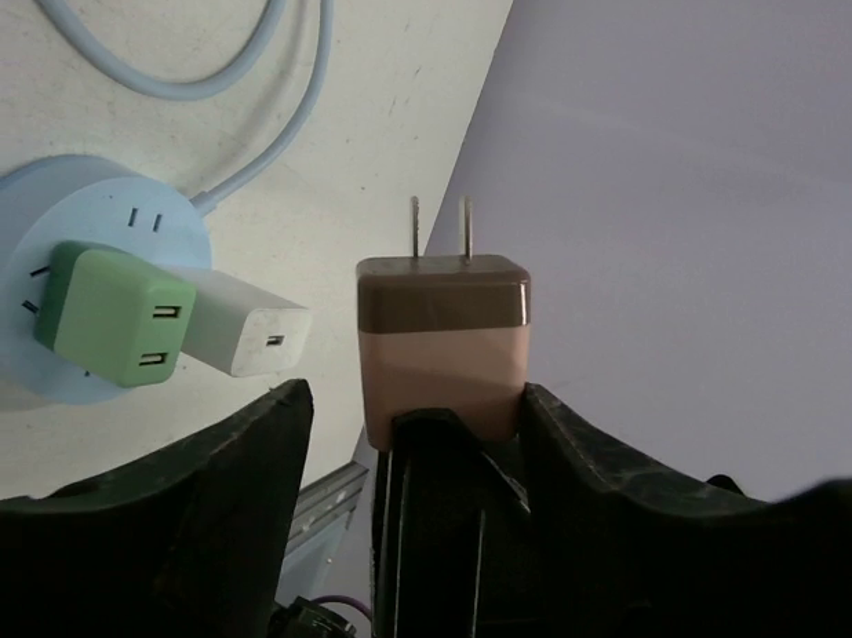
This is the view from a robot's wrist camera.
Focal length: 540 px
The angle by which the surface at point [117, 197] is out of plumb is 89 deg.
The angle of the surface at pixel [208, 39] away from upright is 90 deg.
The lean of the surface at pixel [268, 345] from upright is 87 deg.
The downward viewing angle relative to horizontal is 17 deg.
